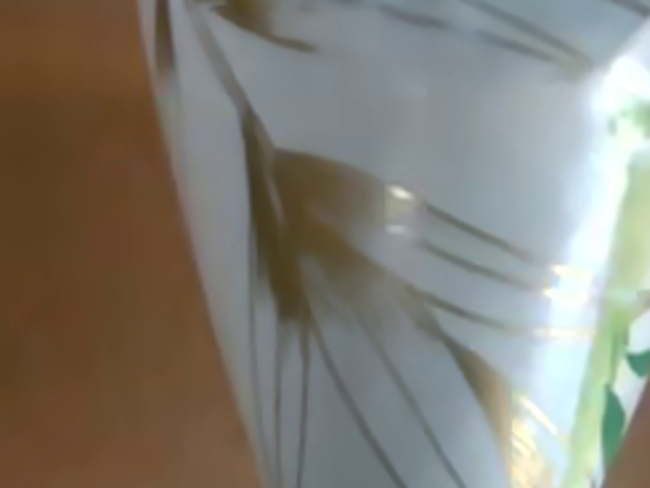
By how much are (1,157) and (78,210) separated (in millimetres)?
45

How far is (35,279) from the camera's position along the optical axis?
454mm

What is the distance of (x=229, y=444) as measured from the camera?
1.554 ft

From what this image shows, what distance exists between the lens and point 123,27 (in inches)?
19.38

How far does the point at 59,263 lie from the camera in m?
0.460

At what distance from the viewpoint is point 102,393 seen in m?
0.455

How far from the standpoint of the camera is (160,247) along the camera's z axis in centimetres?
47.9

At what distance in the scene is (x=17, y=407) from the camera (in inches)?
17.34

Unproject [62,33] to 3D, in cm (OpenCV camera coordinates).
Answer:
(-13.9, -11.3, 48.0)

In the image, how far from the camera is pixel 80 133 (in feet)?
1.559

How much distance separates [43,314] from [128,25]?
16.6cm

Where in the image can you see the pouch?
(455,287)

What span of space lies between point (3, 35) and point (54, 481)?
22.9 cm

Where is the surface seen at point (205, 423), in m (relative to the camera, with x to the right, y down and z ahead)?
(-0.062, 0.095, 0.471)
